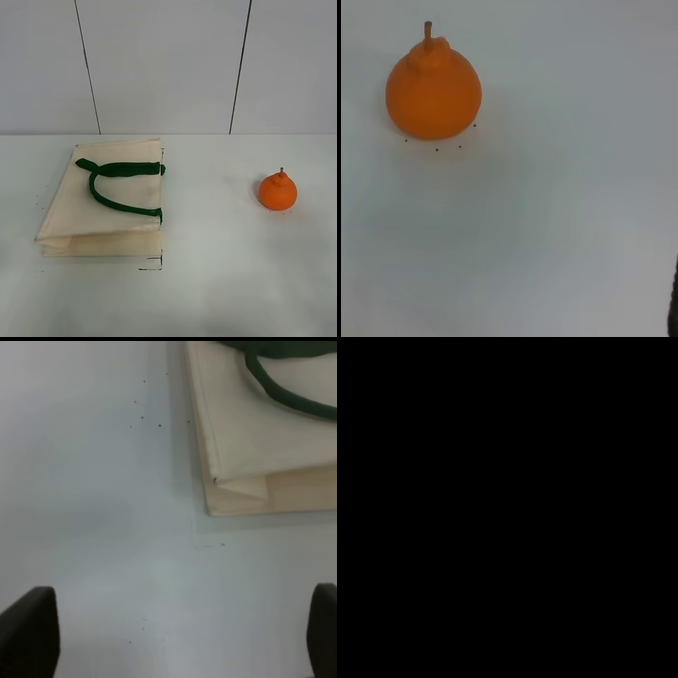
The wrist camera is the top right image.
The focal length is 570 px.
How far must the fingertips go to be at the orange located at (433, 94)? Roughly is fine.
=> ~31 centimeters
